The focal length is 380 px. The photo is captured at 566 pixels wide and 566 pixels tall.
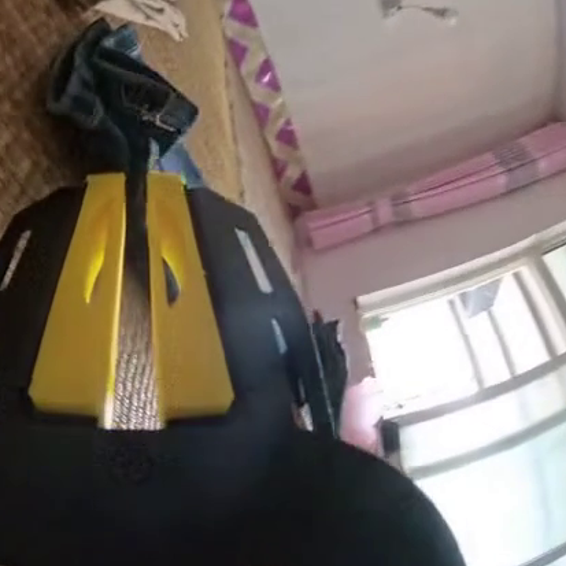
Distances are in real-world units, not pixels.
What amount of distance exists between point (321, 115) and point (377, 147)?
0.533m

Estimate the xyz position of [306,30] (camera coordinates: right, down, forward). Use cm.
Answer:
(23.9, -148.6, 206.9)

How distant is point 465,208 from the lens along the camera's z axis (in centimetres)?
288.4

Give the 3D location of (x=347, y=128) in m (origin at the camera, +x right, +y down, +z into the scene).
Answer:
(0.505, -1.053, 2.662)

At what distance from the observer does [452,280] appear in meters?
2.782

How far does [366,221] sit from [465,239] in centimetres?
74.6

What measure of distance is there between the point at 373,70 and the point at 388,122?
1.396ft

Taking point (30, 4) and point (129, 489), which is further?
point (30, 4)

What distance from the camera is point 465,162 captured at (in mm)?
2848

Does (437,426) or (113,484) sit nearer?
(113,484)

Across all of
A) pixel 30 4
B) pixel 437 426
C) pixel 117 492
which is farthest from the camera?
pixel 437 426

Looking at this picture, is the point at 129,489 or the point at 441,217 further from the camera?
the point at 441,217

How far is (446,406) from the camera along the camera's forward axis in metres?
2.393

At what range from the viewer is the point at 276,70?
88.34 inches

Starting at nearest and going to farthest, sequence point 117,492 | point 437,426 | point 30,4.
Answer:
point 117,492 < point 30,4 < point 437,426

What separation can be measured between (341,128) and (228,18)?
112.5 cm

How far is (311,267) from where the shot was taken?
2921 mm

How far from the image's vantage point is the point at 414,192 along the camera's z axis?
2.845m

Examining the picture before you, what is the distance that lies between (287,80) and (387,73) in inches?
27.34

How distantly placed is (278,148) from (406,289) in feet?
4.393

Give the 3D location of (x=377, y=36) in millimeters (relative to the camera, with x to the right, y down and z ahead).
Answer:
(708, -1463, 2151)

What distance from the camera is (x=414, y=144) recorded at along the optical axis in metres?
2.828

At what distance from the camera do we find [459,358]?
100.62 inches
